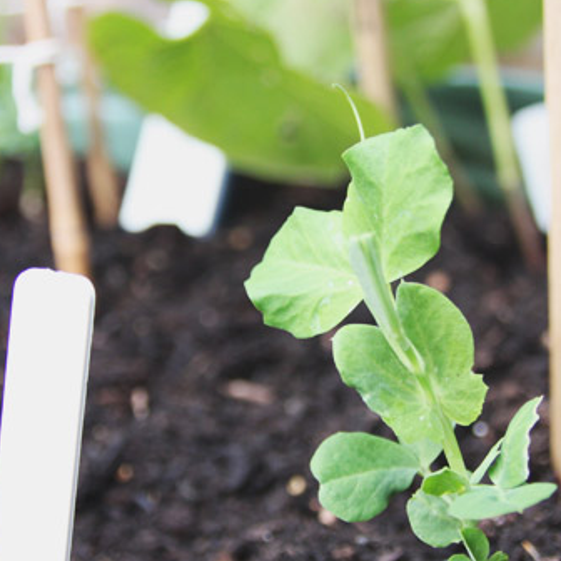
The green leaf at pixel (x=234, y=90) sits 54.5 centimetres from the camera.
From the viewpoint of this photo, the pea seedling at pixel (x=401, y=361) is 30.5 centimetres away.
